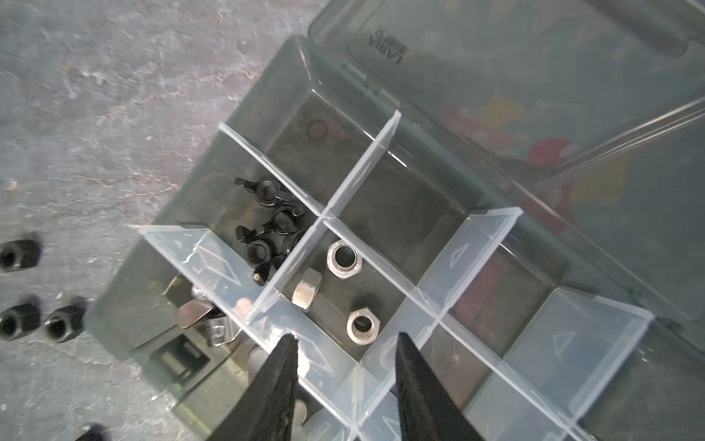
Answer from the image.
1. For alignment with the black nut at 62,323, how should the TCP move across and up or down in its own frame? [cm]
21.4cm left, then 6.4cm down
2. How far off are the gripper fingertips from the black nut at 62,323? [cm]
23.4cm
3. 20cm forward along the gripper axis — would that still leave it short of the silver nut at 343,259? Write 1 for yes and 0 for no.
0
